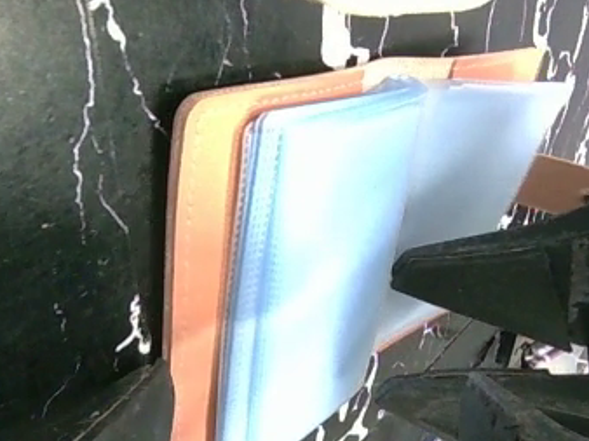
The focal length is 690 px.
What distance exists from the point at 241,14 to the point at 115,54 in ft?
0.099

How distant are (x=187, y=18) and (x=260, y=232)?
4.5cm

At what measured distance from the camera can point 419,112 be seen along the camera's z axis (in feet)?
0.588

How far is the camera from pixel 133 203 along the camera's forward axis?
130 mm

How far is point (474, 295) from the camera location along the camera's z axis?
0.216 m

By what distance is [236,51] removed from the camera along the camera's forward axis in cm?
13.9

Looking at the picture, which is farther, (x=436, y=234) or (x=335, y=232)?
(x=436, y=234)

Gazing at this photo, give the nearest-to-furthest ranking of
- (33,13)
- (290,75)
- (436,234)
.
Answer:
1. (33,13)
2. (290,75)
3. (436,234)

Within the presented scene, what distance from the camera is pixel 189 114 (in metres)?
0.128

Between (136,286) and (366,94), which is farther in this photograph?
(366,94)

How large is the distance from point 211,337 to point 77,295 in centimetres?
3.9

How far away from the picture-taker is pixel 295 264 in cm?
15.7

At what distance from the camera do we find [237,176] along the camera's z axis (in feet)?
0.470

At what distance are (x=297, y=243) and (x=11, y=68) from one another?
2.83 inches

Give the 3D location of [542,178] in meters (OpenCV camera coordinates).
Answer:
(0.099, -0.016, 0.272)

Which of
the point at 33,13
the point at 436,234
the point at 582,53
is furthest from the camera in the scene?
the point at 582,53

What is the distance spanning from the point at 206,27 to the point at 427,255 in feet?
0.355

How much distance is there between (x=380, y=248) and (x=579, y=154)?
259 mm

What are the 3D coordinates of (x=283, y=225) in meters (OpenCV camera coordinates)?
(-0.002, 0.001, 0.149)

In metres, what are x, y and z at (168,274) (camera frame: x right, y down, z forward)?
(-0.026, 0.011, 0.140)

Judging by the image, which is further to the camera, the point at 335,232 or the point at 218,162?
the point at 335,232

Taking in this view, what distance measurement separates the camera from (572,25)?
300 millimetres

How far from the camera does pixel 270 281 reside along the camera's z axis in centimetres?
15.3
